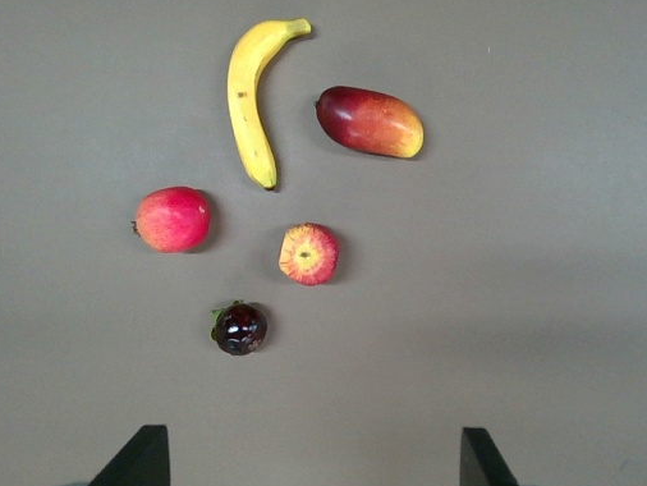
The distance between the lens and the surface at (452, 253) is 58.3 cm.
Seen from the camera, the surface at (389, 360) lies at a depth of 60.0 cm.
The surface at (452, 253) and the surface at (483, 131) sit about 14.7 cm from each other.
The photo places the surface at (188, 46) at a depth of 59.5 cm.
The estimated distance from the surface at (188, 46) to the surface at (200, 320) is 32.6 cm.
Judging by eye, the surface at (237, 269) is 60.8 cm from the camera.
The camera sees the surface at (483, 131) at a depth of 57.0 cm.
The photo places the surface at (334, 444) at a depth of 61.4 cm.
